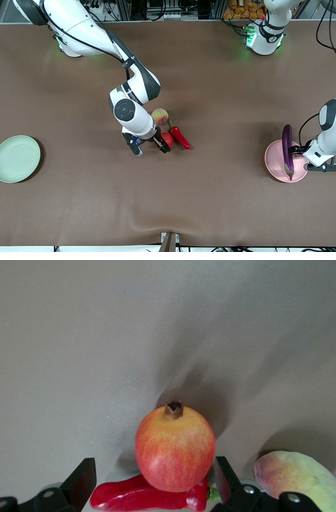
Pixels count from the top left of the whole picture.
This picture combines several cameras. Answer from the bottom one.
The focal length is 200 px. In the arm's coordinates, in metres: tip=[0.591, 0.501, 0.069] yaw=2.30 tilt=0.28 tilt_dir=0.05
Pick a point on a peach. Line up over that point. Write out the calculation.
Peach: at (294, 475)
Going straight down, the gripper lands at: (155, 460)
Gap right in the image ≈ 0.120 m
Gap up in the image ≈ -0.027 m
Image right, in the arm's axes = (cos(yaw), sin(yaw)) = (cos(2.30), sin(2.30)) = (-0.666, 0.746)
Image up, in the arm's axes = (-sin(yaw), cos(yaw)) = (-0.746, -0.666)
Move = gap right × image right + gap up × image up = 0.120 × (-0.666, 0.746) + (-0.027) × (-0.746, -0.666) = (-0.060, 0.108) m
New position = tip + move = (0.591, 0.501) + (-0.060, 0.108) = (0.531, 0.609) m
Length of the move = √((-0.060)² + 0.108²) = 0.124 m
Lined up before the move (within 0.02 m)? 0.124 ≥ 0.02, so no
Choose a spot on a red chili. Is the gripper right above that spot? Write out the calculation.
Red chili: at (137, 497)
Going straight down, the gripper lands at: (155, 460)
Gap right in the image ≈ -0.027 m
Gap up in the image ≈ -0.067 m
Image right, in the arm's axes = (cos(yaw), sin(yaw)) = (cos(2.30), sin(2.30)) = (-0.666, 0.746)
Image up, in the arm's axes = (-sin(yaw), cos(yaw)) = (-0.746, -0.666)
Move = gap right × image right + gap up × image up = -0.027 × (-0.666, 0.746) + (-0.067) × (-0.746, -0.666) = (0.068, 0.024) m
New position = tip + move = (0.591, 0.501) + (0.068, 0.024) = (0.659, 0.525) m
Length of the move = √(0.068² + 0.024²) = 0.072 m
Lined up (within 0.02 m)? 0.072 ≥ 0.02, so no
